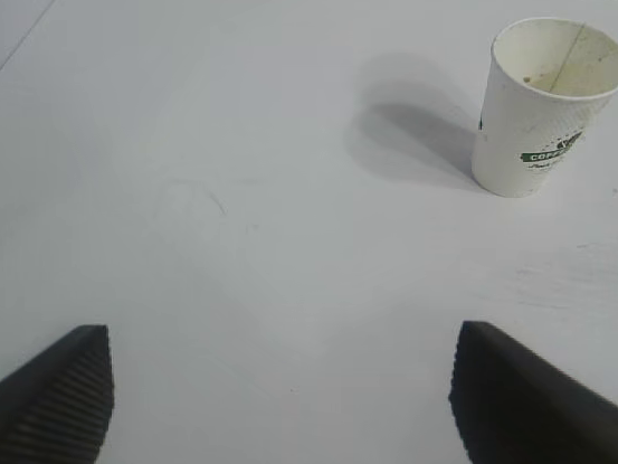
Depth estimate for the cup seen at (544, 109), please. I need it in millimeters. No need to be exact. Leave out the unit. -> 379
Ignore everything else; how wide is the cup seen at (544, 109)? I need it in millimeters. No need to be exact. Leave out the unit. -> 82
